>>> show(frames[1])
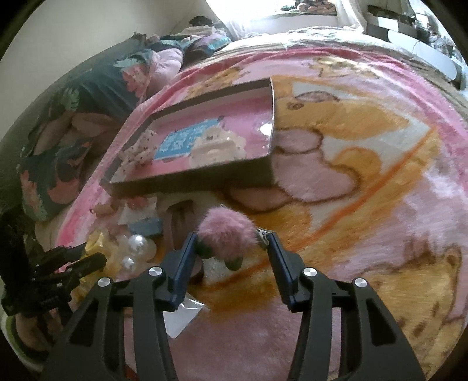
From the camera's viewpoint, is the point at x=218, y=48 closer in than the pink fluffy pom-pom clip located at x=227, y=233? no
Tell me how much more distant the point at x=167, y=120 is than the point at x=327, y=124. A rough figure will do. 176 mm
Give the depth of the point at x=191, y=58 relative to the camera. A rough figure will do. 983 mm
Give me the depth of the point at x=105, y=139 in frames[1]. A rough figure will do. 547 mm
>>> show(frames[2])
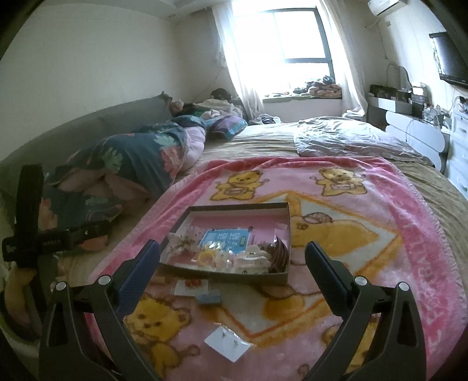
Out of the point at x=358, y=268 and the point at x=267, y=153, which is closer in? the point at x=358, y=268
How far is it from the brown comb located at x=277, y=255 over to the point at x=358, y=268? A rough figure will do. 173 mm
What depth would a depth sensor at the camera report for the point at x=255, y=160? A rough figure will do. 806 mm
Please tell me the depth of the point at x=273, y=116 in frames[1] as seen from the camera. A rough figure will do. 201 mm
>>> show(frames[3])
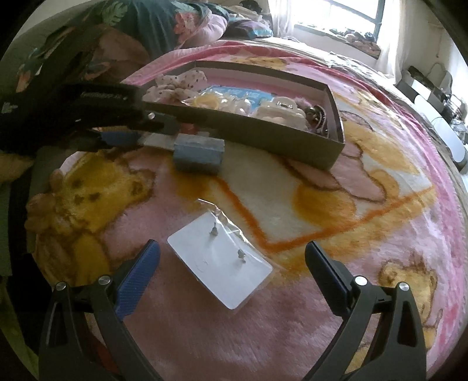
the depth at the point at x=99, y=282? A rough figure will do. 60 mm
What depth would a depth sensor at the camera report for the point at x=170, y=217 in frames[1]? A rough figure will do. 171 mm
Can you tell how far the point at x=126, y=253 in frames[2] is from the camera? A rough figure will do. 449 mm
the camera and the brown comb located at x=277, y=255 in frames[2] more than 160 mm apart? yes
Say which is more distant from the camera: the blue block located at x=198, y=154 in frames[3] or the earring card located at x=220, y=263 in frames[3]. the blue block
